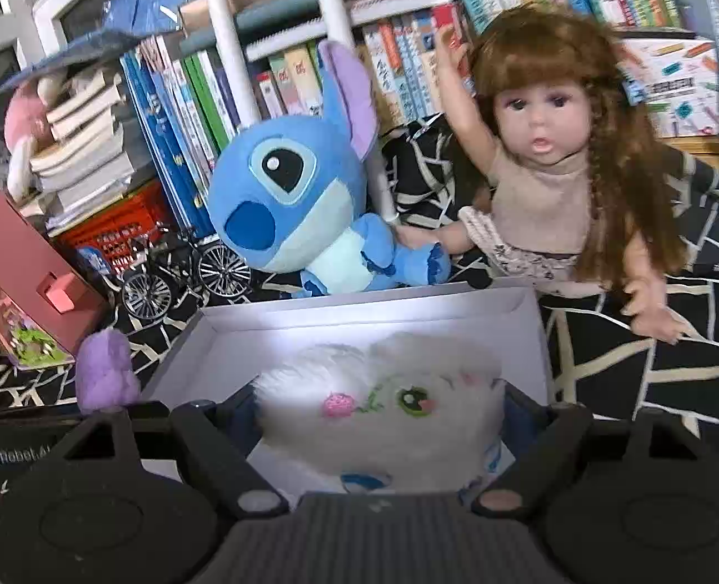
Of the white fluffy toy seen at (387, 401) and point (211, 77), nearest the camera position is the white fluffy toy seen at (387, 401).
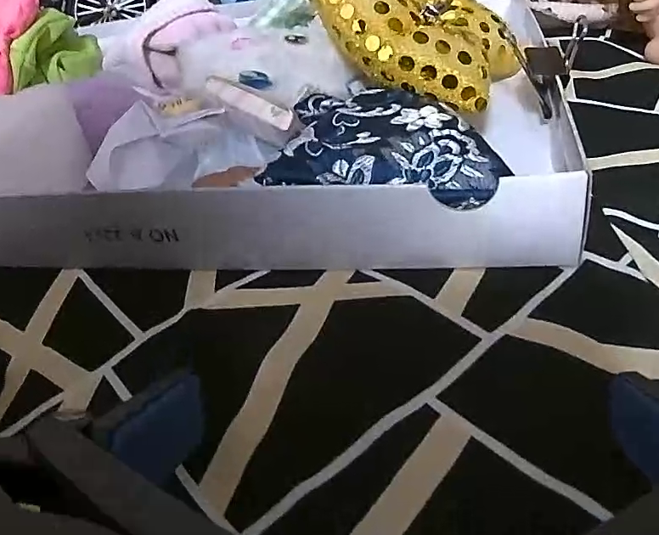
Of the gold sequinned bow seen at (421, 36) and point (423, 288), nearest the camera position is point (423, 288).
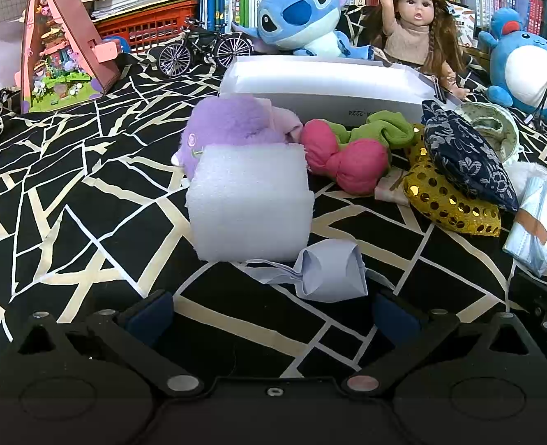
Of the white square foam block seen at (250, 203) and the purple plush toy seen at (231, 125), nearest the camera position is the white square foam block.
